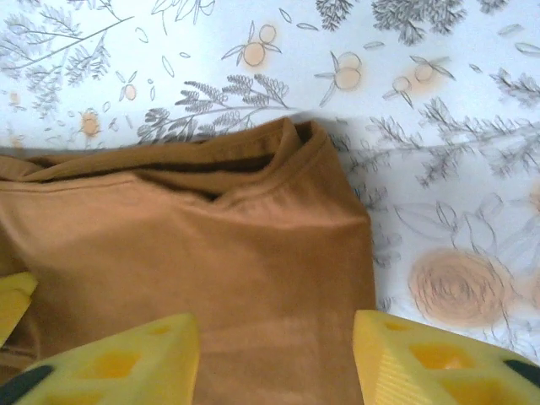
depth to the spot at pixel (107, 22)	19 cm
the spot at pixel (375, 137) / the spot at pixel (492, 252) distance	7 cm
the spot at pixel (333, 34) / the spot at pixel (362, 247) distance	9 cm
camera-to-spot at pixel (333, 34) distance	14 cm
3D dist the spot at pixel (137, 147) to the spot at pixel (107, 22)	7 cm
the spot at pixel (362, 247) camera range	15 cm
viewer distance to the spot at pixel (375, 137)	14 cm
